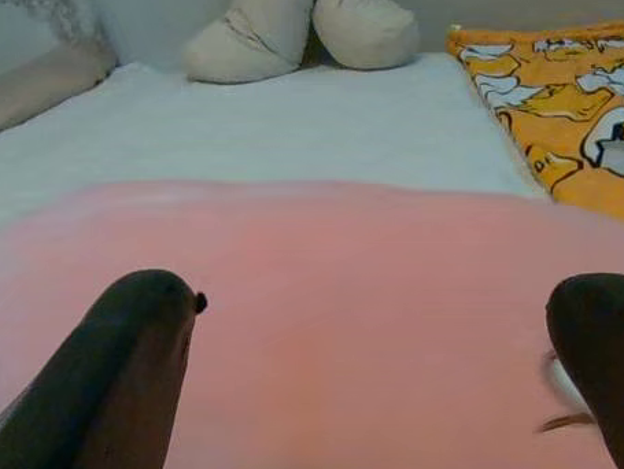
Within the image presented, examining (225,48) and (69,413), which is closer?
(69,413)

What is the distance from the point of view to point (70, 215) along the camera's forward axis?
239 millimetres

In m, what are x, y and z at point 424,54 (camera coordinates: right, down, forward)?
(0.221, -0.352, 1.094)

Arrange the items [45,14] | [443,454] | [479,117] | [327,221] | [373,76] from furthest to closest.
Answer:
[45,14], [373,76], [479,117], [327,221], [443,454]

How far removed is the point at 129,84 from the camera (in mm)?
1157

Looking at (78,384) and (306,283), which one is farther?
(306,283)

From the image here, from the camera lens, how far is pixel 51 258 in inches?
8.34

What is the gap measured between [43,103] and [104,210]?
0.926 meters

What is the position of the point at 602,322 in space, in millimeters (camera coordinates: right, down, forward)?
(45, 14, 85)

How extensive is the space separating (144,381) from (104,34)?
1.377 metres

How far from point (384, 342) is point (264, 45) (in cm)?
96.6

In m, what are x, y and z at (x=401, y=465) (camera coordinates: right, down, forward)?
(0.022, 0.056, 0.133)

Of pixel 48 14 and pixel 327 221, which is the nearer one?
pixel 327 221

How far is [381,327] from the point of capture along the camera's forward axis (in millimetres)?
167

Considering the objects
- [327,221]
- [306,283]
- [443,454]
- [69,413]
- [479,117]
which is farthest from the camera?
[479,117]

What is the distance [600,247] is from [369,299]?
0.100 metres

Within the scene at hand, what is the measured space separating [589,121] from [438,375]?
587 mm

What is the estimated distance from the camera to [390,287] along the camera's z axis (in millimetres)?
181

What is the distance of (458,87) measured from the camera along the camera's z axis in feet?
2.841

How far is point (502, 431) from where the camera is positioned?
5.43 inches

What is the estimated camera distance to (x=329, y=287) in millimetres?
182

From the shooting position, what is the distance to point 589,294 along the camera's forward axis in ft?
0.294

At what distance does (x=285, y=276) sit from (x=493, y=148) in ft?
1.675
